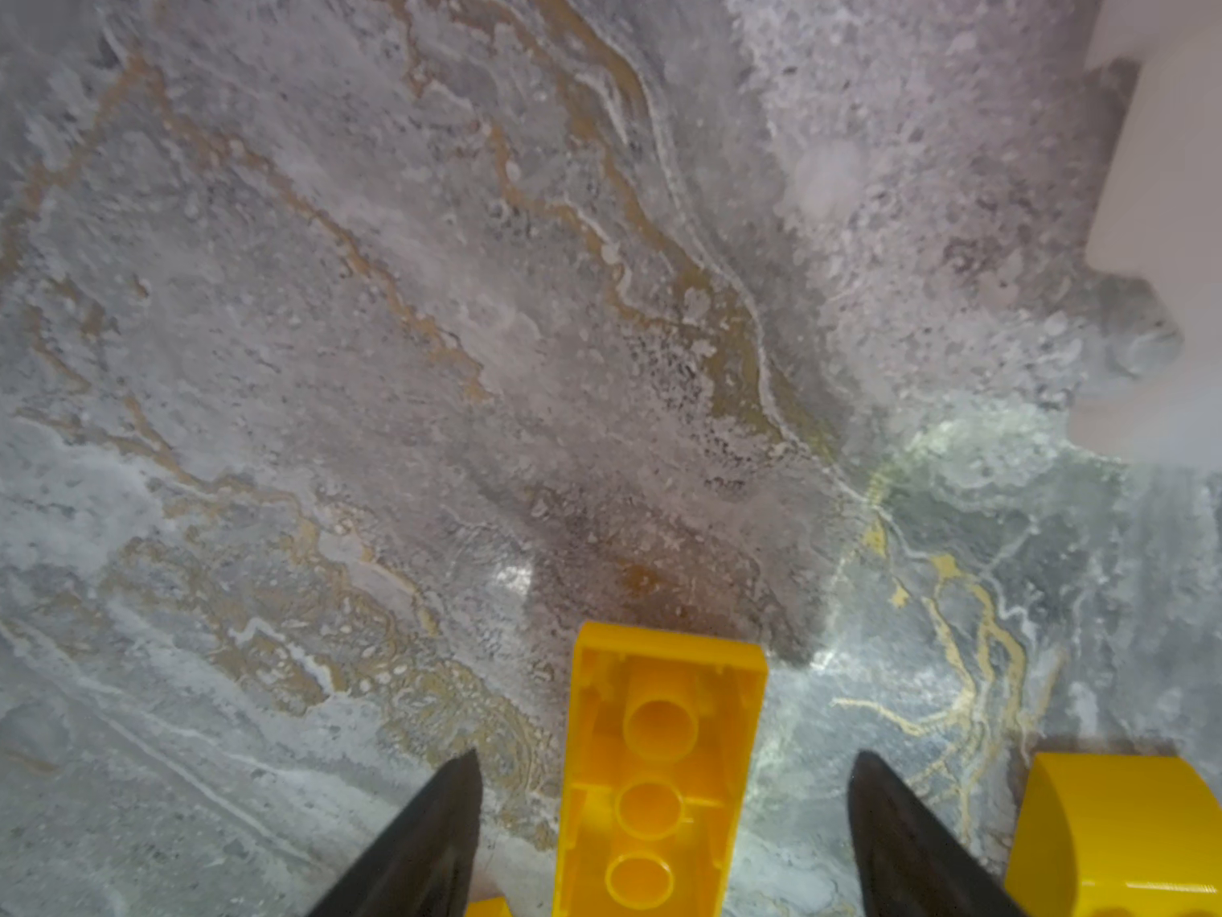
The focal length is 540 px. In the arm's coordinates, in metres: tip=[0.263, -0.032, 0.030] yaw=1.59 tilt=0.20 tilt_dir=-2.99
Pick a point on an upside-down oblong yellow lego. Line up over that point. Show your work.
Upside-down oblong yellow lego: pixel (654, 794)
Going straight down, the gripper lands at: (660, 772)
Gap right in the picture: about -0.001 m
Gap up in the picture: about -0.006 m
Picture right, in the arm's axes = (cos(yaw), sin(yaw)) = (cos(1.59), sin(1.59)) = (-0.019, 1.000)
Picture up, in the arm's axes = (-sin(yaw), cos(yaw)) = (-1.000, -0.019)
Move = gap right * picture right + gap up * picture up = -0.001 * (-0.019, 1.000) + (-0.006) * (-1.000, -0.019) = (0.006, -0.001) m
Target = tip + move = (0.263, -0.032) + (0.006, -0.001) = (0.269, -0.033) m
Distance to move = sqrt(0.006^2 + (-0.001)^2) = 0.006 m
Lined up to begin with (within 0.02 m)? 0.006 < 0.02, so yes
